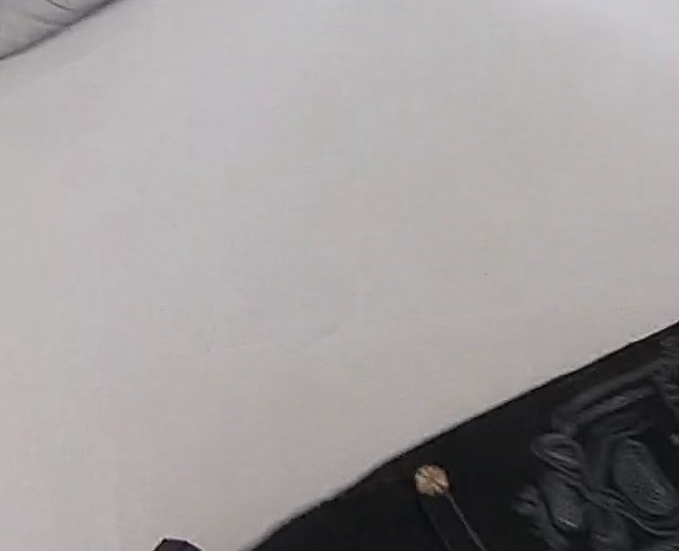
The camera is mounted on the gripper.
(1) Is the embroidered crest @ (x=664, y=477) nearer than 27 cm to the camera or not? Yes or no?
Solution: yes
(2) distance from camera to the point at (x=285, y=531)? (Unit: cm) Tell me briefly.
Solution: The point at (x=285, y=531) has a depth from the camera of 20 cm.
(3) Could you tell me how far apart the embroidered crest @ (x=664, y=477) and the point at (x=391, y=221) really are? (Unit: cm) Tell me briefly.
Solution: A string stretched from the embroidered crest @ (x=664, y=477) to the point at (x=391, y=221) would measure 17 cm.
